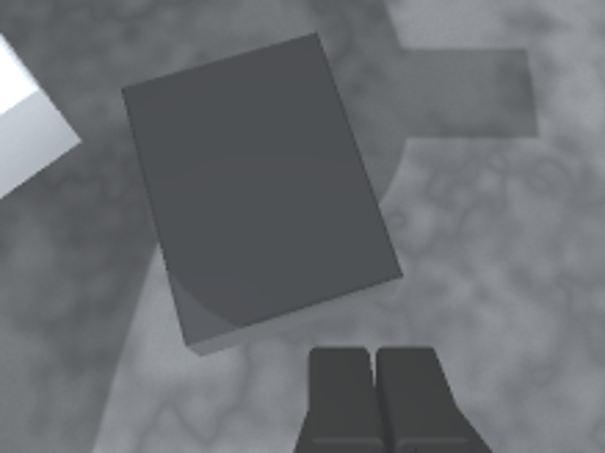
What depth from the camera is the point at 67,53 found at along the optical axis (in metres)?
0.223

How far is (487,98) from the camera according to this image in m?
0.218

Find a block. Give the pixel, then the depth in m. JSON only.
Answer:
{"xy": [258, 194], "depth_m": 0.185}

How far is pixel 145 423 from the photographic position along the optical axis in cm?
20.1

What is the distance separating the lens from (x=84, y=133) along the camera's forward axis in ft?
0.715

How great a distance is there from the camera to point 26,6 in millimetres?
227

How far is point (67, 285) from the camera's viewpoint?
20.9 cm
